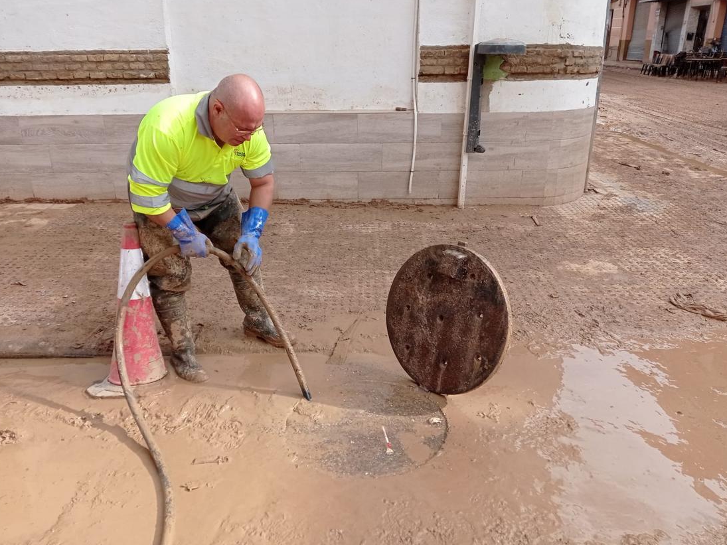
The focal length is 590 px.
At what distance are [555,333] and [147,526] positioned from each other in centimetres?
269

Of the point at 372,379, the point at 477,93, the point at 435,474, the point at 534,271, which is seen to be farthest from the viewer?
the point at 477,93

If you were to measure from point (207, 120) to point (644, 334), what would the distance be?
119 inches

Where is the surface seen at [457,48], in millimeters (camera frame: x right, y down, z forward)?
(953, -2265, 5960)

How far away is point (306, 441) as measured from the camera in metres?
2.87

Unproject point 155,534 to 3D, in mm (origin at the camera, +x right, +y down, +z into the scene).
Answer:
(-818, 1030, 2315)

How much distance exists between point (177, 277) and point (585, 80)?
5.02 m

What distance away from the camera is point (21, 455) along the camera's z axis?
2728mm

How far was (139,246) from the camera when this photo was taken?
3244 mm

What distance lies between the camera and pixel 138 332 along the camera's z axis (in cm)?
328

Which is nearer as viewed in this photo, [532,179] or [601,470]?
[601,470]

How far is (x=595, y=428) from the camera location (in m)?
2.96

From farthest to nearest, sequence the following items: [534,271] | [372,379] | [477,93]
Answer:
[477,93] > [534,271] > [372,379]

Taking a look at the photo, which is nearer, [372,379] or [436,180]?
[372,379]

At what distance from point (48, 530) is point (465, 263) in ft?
6.90

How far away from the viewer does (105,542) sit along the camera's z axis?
2272 mm

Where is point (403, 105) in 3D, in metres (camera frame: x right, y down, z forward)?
(0.42, -1.76, 6.22)

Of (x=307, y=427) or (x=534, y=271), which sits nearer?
(x=307, y=427)

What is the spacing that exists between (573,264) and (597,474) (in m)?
2.66

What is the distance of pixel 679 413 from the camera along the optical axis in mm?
3085

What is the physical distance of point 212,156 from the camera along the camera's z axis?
3.01 m

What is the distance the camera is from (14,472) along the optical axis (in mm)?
2612

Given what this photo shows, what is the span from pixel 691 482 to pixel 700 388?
0.87 m
